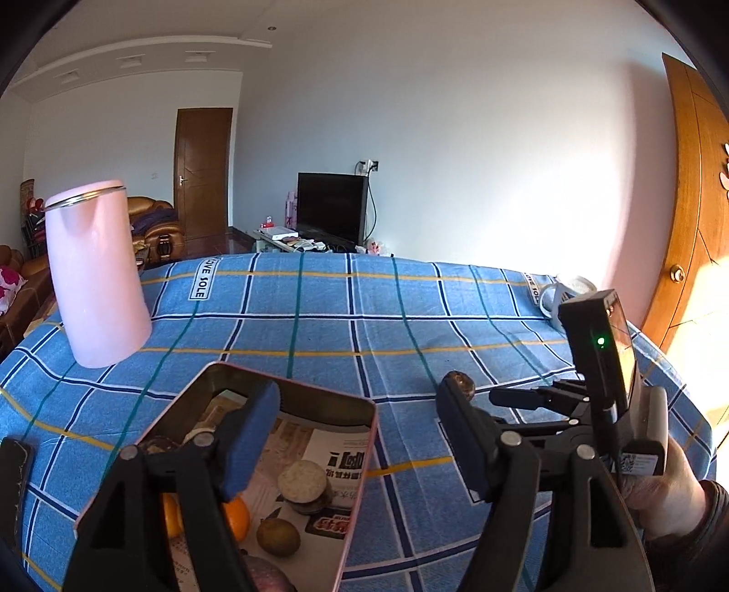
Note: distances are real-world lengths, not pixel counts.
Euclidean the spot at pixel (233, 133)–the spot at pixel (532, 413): 15.6 ft.
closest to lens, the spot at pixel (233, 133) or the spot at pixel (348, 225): The spot at pixel (348, 225).
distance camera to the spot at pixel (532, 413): 0.8 ft.
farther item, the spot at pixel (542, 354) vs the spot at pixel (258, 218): The spot at pixel (258, 218).
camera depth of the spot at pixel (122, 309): 0.8 ft.
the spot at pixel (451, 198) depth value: 4.3 ft.
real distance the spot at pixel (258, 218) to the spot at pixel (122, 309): 10.9 ft.
